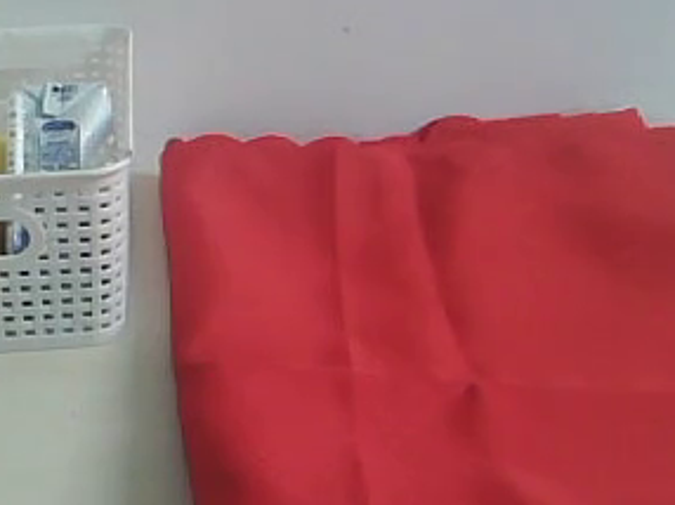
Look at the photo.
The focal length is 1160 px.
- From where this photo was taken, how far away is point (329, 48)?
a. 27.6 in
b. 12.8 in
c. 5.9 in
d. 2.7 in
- a
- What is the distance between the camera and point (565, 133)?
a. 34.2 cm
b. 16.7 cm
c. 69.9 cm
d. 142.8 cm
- c
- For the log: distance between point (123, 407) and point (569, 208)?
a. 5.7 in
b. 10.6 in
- b
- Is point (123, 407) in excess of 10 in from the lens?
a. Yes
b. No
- a
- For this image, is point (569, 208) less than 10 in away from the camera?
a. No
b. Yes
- a
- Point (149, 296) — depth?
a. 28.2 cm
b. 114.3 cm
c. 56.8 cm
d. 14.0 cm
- c
